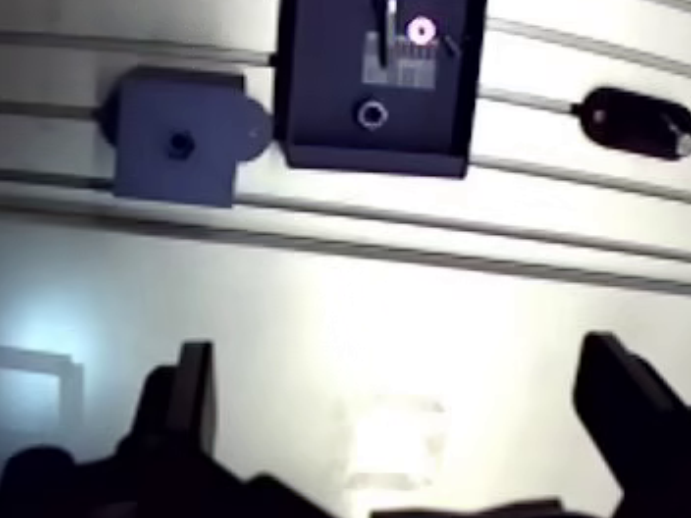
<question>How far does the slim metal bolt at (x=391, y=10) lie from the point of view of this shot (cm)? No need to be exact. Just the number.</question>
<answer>48</answer>
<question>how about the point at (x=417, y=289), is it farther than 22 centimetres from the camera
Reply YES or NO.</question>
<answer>YES</answer>
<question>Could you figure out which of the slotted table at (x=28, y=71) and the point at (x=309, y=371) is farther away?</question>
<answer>point at (x=309, y=371)</answer>
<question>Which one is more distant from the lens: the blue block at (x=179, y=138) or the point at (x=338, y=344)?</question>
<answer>point at (x=338, y=344)</answer>
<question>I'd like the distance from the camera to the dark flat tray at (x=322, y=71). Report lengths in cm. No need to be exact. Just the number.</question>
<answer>50</answer>
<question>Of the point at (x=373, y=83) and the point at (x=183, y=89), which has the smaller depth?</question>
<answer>point at (x=183, y=89)</answer>
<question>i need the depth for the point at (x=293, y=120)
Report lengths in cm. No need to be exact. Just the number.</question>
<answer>48</answer>
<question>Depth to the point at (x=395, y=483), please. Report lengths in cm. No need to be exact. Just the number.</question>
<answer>62</answer>
